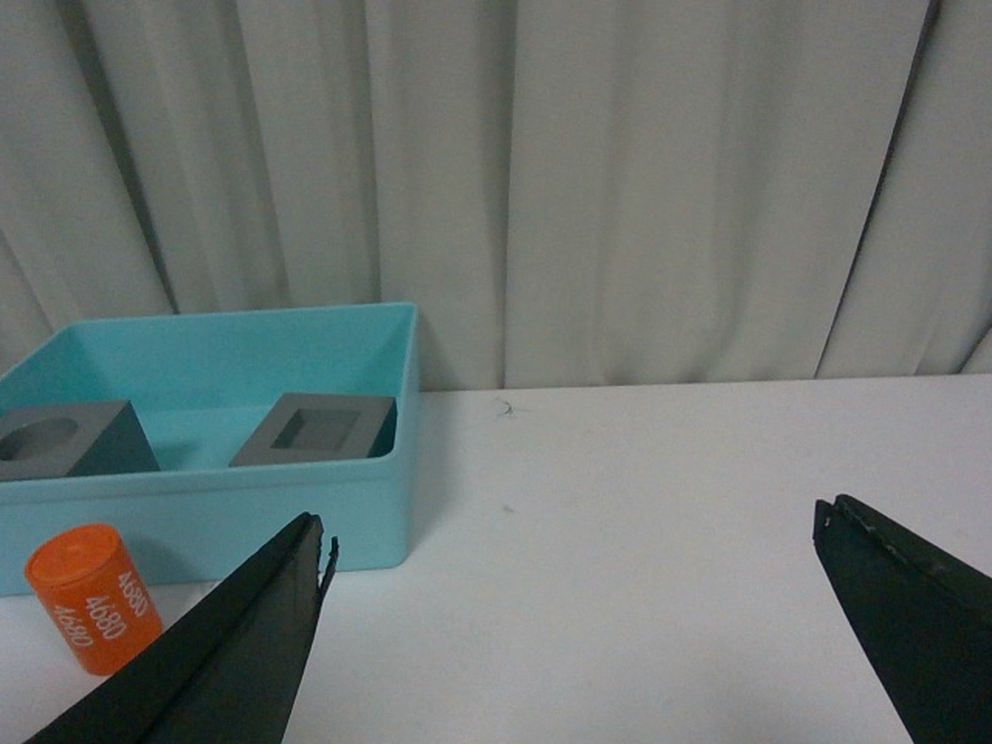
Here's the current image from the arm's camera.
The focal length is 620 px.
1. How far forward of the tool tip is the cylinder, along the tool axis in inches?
approx. 6.1 inches
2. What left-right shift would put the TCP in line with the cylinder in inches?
left: 9.1 inches
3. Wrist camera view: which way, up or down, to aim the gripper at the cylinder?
down
